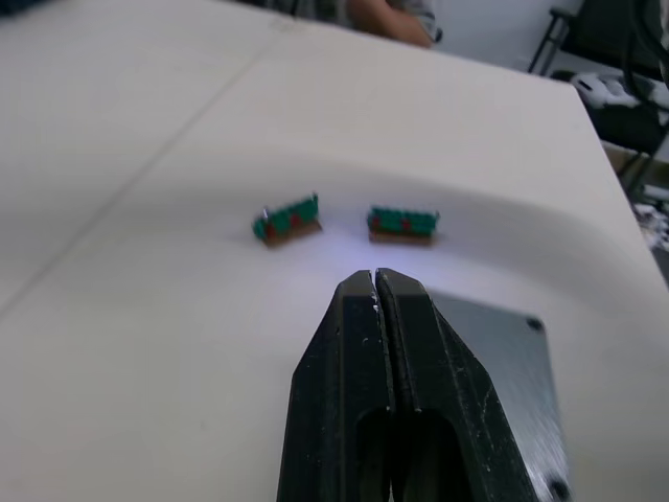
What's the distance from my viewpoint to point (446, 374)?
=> 6.2 centimetres.
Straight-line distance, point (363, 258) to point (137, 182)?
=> About 15.9 centimetres apart.
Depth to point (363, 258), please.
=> Somewhere near 25.5 centimetres.
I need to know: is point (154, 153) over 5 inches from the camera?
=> yep
